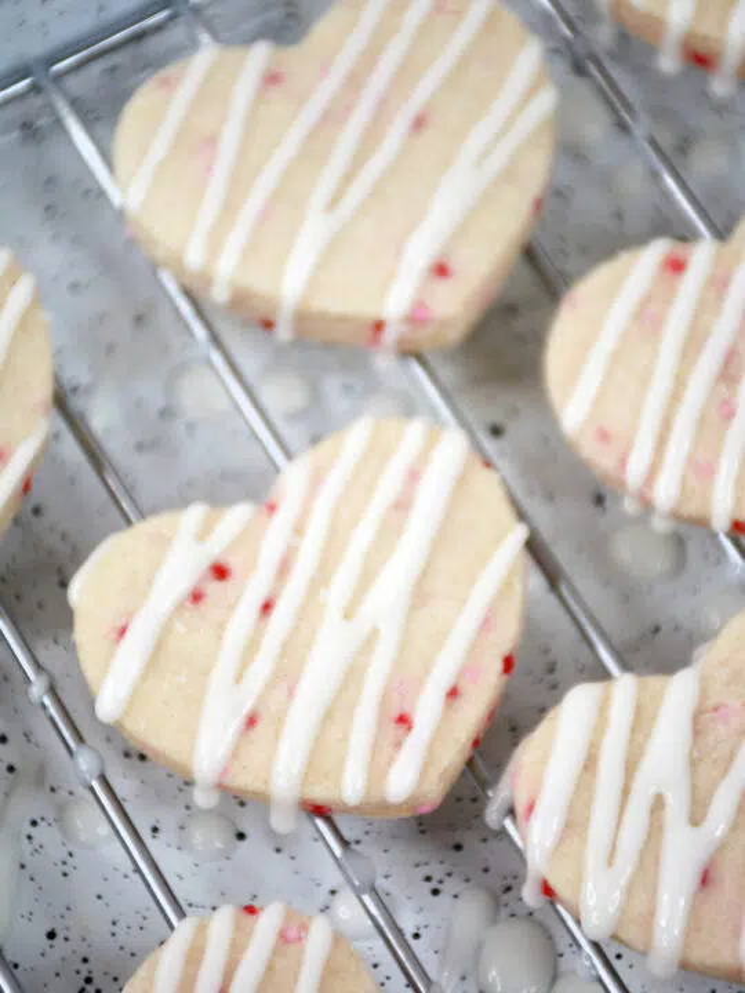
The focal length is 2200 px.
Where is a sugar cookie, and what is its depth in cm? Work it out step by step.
Pixel: (315, 625)
Edge pixels: (100, 708), (522, 550)
Span in pixels = sqrt((522 - 100)^2 + (708 - 550)^2) = 451 px
Actual span ≈ 6.1 cm
Depth = focal length * actual span / span in pixels = 2200 * 6.1 / 451 = 29.8 cm
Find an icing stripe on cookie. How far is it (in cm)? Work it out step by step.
Pixel: (450, 668)
Edge pixels: (389, 800), (519, 524)
Span in pixels = sqrt((519 - 389)^2 + (800 - 524)^2) = 305 px
Actual span ≈ 4.1 cm
Depth = focal length * actual span / span in pixels = 2200 * 4.1 / 305 = 29.6 cm
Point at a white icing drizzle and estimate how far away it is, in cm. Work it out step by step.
Pixel: (468, 178)
Edge pixels: (382, 341), (540, 43)
Span in pixels = sqrt((540 - 382)^2 + (341 - 43)^2) = 337 px
Actual span ≈ 4.9 cm
Depth = focal length * actual span / span in pixels = 2200 * 4.9 / 337 = 32.0 cm
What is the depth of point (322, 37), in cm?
33.0
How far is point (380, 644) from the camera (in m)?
0.299
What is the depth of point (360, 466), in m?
0.310
